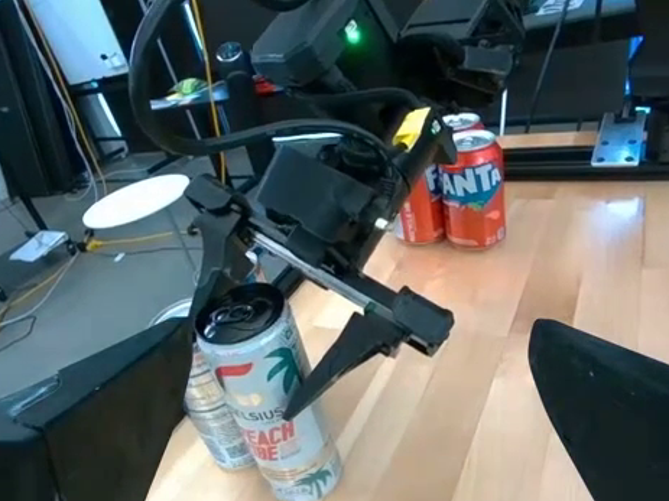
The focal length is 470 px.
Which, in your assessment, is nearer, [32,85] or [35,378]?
[35,378]

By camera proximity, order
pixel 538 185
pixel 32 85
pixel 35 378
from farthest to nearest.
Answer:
pixel 32 85
pixel 35 378
pixel 538 185

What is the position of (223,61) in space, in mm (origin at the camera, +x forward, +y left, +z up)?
(2454, 593, 1002)

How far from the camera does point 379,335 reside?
0.26m

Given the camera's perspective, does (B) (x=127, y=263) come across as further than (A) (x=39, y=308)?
Yes

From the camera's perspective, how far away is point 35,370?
2216 mm

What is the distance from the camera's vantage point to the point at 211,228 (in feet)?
0.96

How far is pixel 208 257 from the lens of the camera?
0.958ft

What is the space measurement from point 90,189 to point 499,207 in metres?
4.96

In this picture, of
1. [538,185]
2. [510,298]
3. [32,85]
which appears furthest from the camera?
[32,85]

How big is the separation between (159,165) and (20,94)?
136.6 cm

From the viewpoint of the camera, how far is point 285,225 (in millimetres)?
293

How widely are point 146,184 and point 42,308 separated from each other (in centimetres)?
136.4

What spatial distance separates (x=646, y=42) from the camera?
534 millimetres

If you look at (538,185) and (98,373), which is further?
(538,185)

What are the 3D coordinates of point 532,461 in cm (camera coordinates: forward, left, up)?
(32.4, -13.5, -14.4)

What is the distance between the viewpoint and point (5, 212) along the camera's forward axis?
425.3cm

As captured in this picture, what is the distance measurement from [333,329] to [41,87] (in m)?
4.60

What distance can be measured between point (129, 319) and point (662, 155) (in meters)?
2.42

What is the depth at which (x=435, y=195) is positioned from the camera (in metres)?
0.56

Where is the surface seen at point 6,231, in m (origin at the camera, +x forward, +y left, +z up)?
(3.890, 2.879, 0.166)

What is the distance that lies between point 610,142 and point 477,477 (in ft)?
1.88

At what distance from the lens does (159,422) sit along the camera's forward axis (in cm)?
8.8
